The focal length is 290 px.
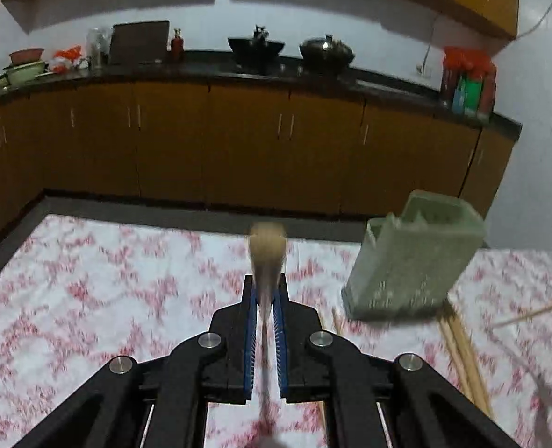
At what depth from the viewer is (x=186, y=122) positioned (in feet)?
4.28

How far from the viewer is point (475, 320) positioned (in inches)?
12.94

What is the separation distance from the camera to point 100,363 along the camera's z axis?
0.22m

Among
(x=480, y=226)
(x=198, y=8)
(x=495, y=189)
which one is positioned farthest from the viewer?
(x=495, y=189)

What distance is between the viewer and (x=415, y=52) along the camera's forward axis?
1605mm

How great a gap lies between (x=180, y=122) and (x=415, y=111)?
121.1 cm

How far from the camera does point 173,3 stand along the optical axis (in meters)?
1.37

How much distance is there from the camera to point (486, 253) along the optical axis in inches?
18.80

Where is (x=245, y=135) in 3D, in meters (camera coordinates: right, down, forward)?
(-0.150, -0.436, 1.363)

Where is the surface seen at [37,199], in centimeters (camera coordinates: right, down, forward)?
(-154.4, -13.9, 139.2)

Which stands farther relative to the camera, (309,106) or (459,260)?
(309,106)

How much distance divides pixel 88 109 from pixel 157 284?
1.40m

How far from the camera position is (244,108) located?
128.7cm

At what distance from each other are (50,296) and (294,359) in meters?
0.34

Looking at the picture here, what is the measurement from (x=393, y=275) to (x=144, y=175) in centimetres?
148.4

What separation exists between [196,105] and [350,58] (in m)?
0.87

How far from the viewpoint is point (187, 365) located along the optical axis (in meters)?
0.07

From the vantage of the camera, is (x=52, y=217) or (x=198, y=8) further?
(x=198, y=8)

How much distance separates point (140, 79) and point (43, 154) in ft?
2.76

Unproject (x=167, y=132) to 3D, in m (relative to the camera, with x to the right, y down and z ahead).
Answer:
(-0.543, -0.459, 1.326)

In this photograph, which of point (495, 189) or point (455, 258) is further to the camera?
point (495, 189)

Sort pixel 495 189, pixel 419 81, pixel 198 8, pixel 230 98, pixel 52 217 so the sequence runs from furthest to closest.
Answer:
pixel 419 81 > pixel 495 189 > pixel 198 8 > pixel 230 98 > pixel 52 217

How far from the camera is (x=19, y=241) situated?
3.634ft
